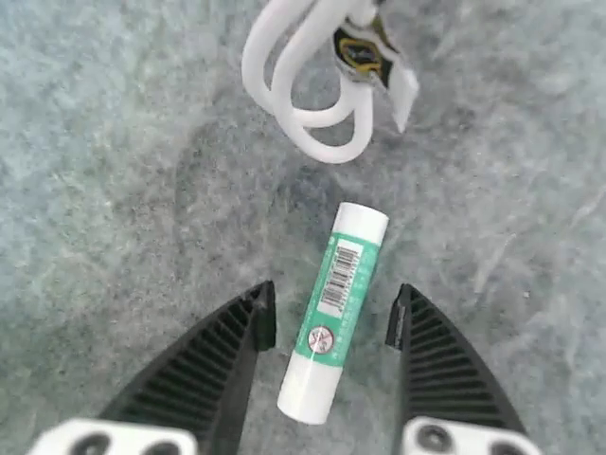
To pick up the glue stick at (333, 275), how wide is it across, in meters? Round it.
0.02 meters
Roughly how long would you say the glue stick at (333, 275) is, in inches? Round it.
3 inches
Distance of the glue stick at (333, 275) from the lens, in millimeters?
155 millimeters
